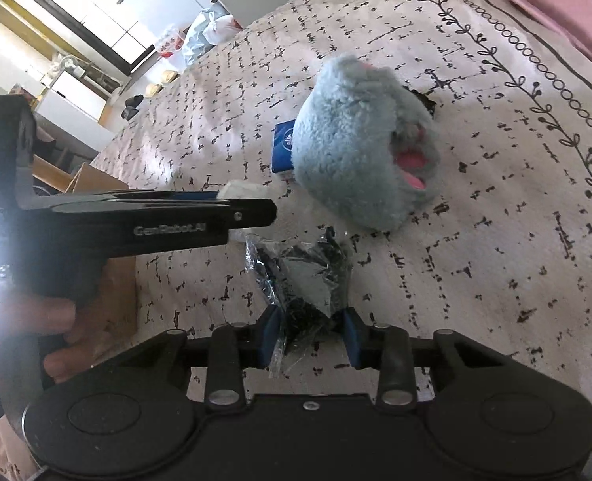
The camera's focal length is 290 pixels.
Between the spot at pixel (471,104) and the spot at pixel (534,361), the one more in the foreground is the spot at pixel (534,361).
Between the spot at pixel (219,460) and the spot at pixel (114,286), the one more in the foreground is the spot at pixel (219,460).
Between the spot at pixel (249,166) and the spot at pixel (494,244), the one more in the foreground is the spot at pixel (494,244).
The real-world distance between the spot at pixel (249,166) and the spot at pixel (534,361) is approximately 11 in.
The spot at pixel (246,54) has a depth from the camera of 15 in.
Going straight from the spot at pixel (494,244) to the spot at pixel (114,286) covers 13 in.
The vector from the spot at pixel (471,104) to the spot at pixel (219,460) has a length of 10 in.
